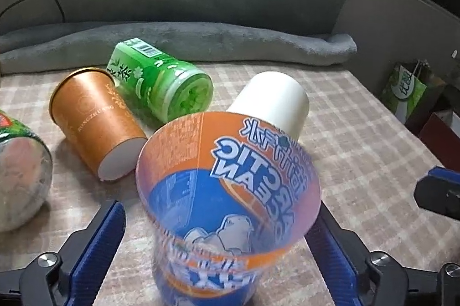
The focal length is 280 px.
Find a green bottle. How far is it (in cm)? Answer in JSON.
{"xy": [167, 85], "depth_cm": 25.6}
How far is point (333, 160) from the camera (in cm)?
30.0
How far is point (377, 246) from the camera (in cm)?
21.9
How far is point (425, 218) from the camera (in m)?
0.249
